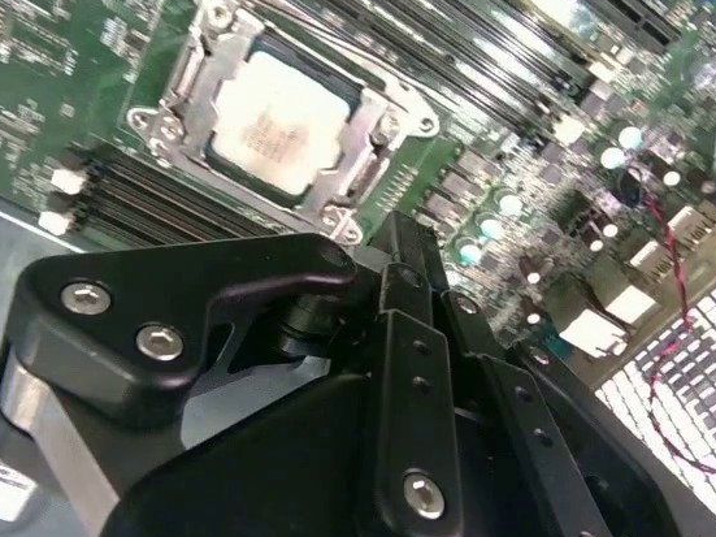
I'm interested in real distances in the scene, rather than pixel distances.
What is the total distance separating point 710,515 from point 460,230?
0.485 ft

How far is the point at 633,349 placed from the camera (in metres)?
0.206

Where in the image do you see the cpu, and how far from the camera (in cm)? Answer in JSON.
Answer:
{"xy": [282, 118], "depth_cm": 19.0}

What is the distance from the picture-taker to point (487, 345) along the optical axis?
0.112 meters

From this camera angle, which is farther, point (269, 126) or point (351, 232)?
point (351, 232)

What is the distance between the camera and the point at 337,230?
8.63 inches

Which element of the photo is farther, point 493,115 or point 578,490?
point 493,115

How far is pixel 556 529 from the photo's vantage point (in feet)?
0.214

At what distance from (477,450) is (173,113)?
165 mm

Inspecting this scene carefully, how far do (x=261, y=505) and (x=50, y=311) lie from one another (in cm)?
3.7

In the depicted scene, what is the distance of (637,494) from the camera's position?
8.9 centimetres

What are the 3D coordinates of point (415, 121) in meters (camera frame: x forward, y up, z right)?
(0.195, 0.056, 0.022)

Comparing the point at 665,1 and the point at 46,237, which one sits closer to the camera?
the point at 665,1

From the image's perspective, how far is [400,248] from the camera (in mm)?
138

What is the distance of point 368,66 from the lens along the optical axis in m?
0.184

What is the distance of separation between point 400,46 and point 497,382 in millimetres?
133

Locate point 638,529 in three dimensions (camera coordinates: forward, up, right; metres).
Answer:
(0.085, -0.044, 0.048)

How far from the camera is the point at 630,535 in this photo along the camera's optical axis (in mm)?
86
